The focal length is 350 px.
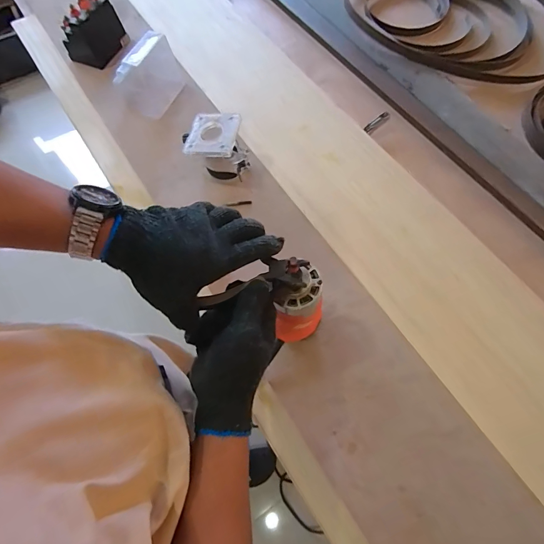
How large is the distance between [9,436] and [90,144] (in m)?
0.66

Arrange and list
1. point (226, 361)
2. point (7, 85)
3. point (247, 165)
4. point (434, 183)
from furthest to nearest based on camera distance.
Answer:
point (7, 85) → point (434, 183) → point (247, 165) → point (226, 361)

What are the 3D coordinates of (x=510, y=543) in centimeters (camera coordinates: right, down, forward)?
(30.6, 34.8, 43.8)

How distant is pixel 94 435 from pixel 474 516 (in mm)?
479

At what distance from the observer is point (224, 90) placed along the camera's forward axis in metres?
0.81

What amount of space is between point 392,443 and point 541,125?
30.14 inches

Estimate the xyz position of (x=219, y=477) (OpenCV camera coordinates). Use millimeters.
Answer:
(-46, 184, 320)

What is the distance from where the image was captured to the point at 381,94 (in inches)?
31.40

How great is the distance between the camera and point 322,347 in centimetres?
54.7

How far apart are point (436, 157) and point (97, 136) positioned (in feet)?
2.31

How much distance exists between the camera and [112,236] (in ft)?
1.02

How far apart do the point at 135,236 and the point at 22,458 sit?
17.6 centimetres

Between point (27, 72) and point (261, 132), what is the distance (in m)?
1.88

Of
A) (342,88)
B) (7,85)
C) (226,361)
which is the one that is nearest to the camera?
(226,361)

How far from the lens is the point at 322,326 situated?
56.2 cm

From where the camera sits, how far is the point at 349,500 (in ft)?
1.53

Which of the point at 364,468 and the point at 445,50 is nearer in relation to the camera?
the point at 364,468

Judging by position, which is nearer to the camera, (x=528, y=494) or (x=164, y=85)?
(x=528, y=494)

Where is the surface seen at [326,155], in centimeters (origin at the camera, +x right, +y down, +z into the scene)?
(10.7, -22.8, 67.6)

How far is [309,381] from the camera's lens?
1.718ft

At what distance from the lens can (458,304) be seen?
0.56 metres

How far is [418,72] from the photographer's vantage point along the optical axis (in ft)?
2.62

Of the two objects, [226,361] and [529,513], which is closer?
[226,361]
